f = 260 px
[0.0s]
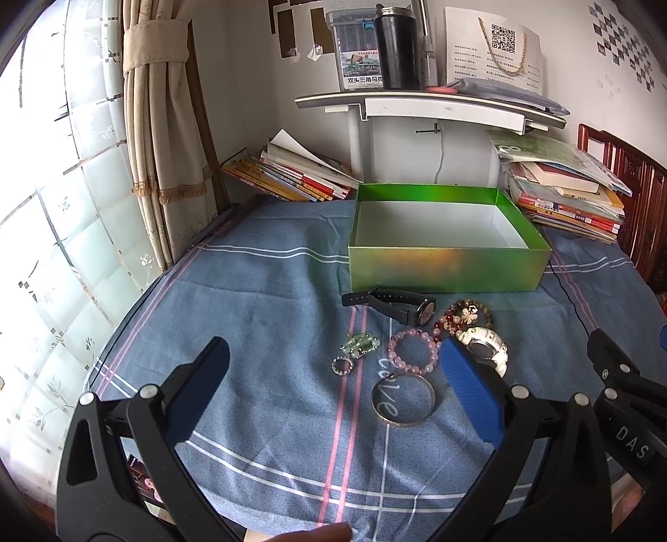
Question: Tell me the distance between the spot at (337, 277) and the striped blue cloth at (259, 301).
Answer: The distance from the spot at (337, 277) to the striped blue cloth at (259, 301) is 114 mm.

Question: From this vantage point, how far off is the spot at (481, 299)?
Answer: Seen from the camera, the spot at (481, 299) lies at a depth of 293 mm.

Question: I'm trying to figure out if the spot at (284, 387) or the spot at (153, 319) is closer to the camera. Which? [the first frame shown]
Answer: Of the spot at (153, 319) and the spot at (284, 387), the one nearer the lens is the spot at (284, 387).

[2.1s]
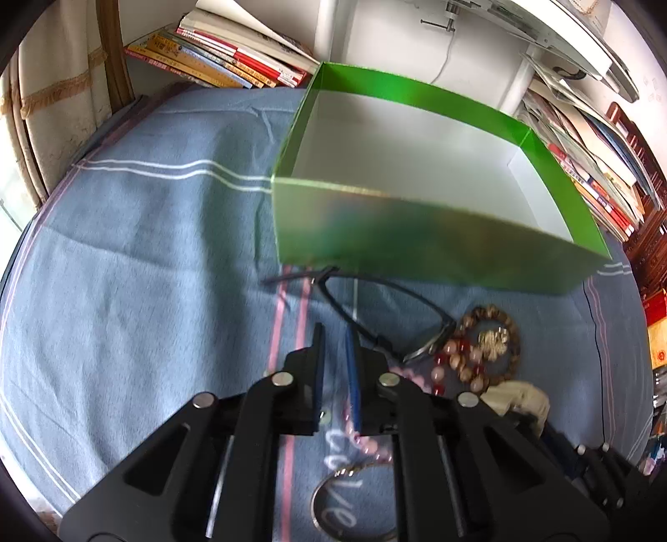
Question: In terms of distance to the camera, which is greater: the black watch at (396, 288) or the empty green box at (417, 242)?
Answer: Ranking the black watch at (396, 288) and the empty green box at (417, 242) by depth, the farther comes out as the black watch.

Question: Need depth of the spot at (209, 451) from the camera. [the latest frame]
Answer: By my estimate, the spot at (209, 451) is 50 mm from the camera.

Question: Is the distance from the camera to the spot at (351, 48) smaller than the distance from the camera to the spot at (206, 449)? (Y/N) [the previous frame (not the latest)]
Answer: N

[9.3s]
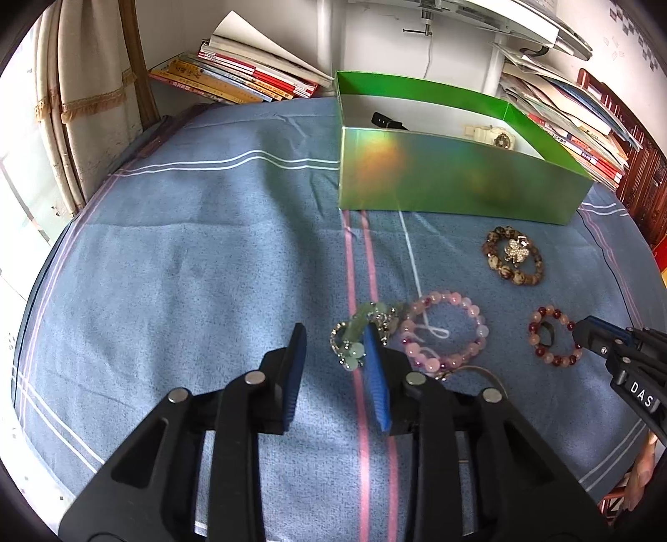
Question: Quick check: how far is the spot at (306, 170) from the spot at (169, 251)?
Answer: Straight-line distance, the spot at (306, 170) to the spot at (169, 251): 147 mm.

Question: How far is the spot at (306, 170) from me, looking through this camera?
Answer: The spot at (306, 170) sits 238 mm from the camera.

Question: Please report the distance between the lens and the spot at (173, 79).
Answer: The camera is separated from the spot at (173, 79) by 285 mm.

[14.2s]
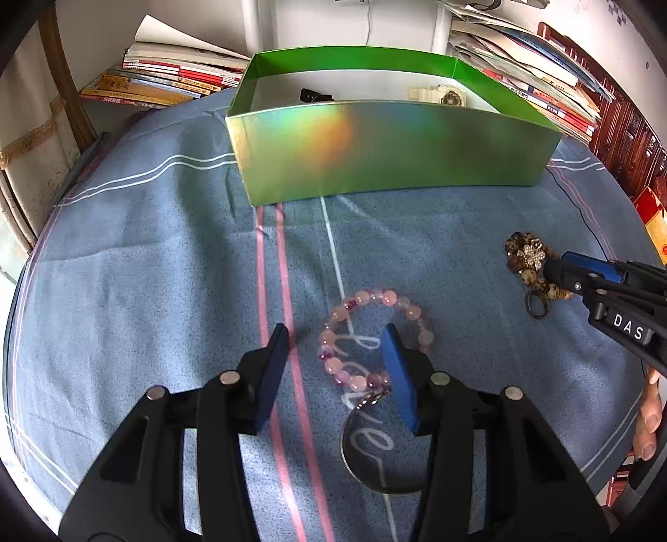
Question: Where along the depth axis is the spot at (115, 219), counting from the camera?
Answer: Looking through the camera, the spot at (115, 219) is about 174 mm away.

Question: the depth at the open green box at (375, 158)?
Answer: By my estimate, the open green box at (375, 158) is 154 mm from the camera.

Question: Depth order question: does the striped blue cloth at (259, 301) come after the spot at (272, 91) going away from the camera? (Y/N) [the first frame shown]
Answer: N

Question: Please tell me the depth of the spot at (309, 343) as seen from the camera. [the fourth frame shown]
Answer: Measured from the camera, the spot at (309, 343) is 125 mm away.

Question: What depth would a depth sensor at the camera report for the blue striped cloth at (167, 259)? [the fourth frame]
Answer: From the lens, the blue striped cloth at (167, 259) is about 150 mm away.

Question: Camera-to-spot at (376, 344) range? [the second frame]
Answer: From the lens, the spot at (376, 344) is about 145 mm away.

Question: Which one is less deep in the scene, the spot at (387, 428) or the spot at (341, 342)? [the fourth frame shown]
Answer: Checking the spot at (387, 428) against the spot at (341, 342), the one with less depth is the spot at (387, 428).

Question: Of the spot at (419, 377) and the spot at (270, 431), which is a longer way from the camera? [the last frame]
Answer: Of the spot at (419, 377) and the spot at (270, 431), the camera is farther from the spot at (270, 431).

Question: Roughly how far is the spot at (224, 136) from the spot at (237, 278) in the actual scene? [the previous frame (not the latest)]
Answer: The vector from the spot at (224, 136) to the spot at (237, 278) has a length of 236 mm.

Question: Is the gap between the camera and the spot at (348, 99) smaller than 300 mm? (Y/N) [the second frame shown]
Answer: Y

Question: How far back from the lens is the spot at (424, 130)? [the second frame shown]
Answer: The spot at (424, 130) sits 257 mm from the camera.

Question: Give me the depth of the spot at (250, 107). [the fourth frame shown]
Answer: The spot at (250, 107) appears at a camera distance of 186 mm.

